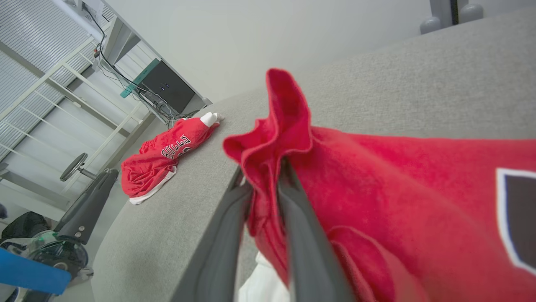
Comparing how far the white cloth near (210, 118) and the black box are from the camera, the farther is the black box.
